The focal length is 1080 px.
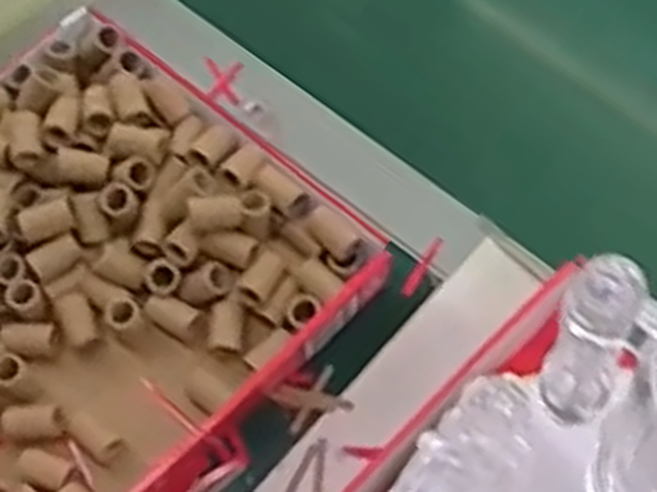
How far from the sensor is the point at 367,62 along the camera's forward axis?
1.078 meters

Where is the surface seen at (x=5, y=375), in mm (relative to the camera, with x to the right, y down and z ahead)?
(-160, 64, 533)

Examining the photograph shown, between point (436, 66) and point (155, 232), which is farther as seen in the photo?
point (436, 66)

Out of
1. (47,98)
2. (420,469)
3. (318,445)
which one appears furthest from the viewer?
(47,98)

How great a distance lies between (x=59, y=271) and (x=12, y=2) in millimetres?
184

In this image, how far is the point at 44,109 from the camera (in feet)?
1.942

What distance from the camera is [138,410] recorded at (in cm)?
54.1

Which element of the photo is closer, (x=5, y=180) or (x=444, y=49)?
(x=5, y=180)

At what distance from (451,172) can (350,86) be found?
14.8 cm

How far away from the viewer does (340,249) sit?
54.7 centimetres

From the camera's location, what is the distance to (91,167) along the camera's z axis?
58.1 cm

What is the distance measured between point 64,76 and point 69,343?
0.151 meters

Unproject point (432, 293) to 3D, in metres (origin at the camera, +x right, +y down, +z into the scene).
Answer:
(0.055, 0.025, 0.568)

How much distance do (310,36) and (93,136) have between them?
48.0 centimetres

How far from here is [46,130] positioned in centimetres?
57.9

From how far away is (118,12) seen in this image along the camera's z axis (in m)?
0.697

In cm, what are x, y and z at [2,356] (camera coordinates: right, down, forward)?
(-16.7, 5.7, 55.0)

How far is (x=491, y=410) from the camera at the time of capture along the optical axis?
415mm

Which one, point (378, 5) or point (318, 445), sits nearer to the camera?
point (318, 445)

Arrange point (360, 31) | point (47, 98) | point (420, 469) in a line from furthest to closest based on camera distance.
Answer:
point (360, 31) → point (47, 98) → point (420, 469)

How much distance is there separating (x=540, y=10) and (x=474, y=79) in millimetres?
94

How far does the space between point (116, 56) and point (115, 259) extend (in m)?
0.119

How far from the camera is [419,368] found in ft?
1.791
